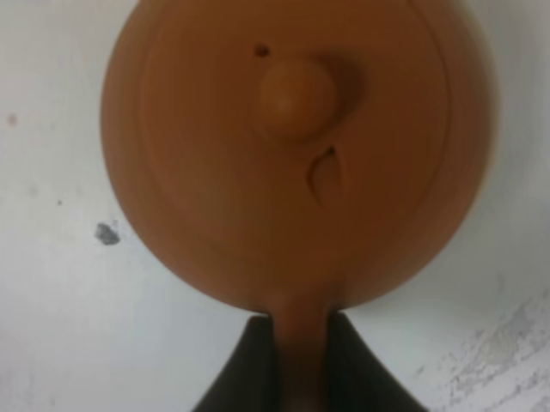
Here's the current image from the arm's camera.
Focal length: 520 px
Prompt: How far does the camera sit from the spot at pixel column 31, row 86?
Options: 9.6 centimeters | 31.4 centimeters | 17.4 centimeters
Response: 17.4 centimeters

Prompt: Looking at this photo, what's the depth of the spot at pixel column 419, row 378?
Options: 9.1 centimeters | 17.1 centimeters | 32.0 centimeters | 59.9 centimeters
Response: 17.1 centimeters

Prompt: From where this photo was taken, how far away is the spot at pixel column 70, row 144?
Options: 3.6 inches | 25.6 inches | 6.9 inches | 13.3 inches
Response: 6.9 inches

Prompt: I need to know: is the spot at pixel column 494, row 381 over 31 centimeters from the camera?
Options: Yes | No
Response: No

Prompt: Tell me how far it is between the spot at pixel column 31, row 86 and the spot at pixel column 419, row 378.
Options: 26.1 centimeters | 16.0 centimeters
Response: 16.0 centimeters

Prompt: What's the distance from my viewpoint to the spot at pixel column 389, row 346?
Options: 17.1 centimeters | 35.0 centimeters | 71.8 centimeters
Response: 17.1 centimeters

